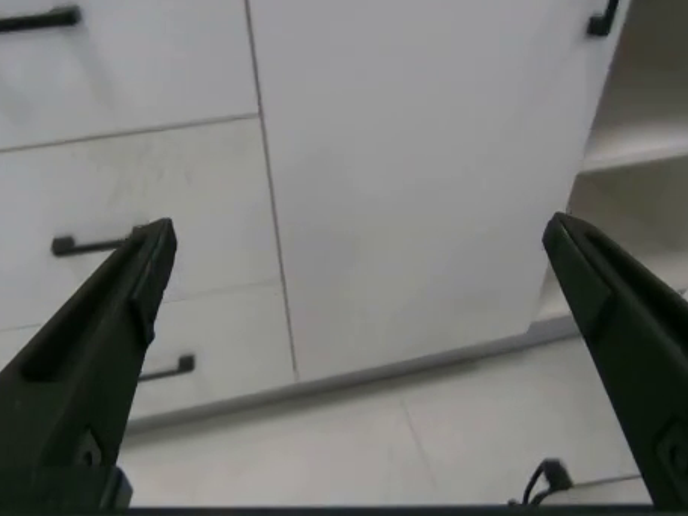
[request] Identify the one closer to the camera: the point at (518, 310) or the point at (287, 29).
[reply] the point at (287, 29)
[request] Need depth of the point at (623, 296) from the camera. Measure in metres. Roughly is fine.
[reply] 0.10 m
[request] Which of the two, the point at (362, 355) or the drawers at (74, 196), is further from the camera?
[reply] the point at (362, 355)
